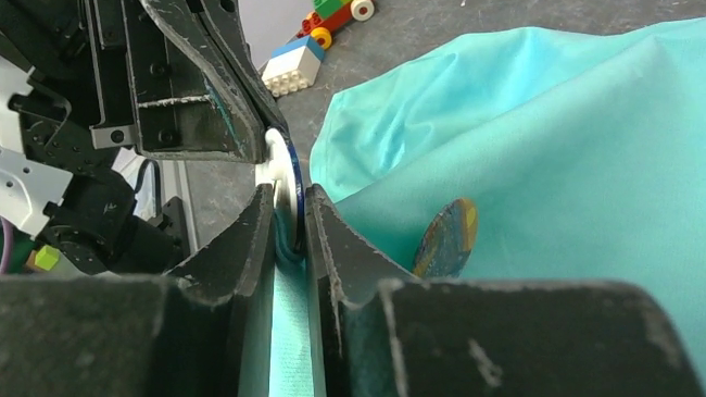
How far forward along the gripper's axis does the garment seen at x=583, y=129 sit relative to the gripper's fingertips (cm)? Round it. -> 9
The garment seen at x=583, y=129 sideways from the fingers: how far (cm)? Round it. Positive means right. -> +17
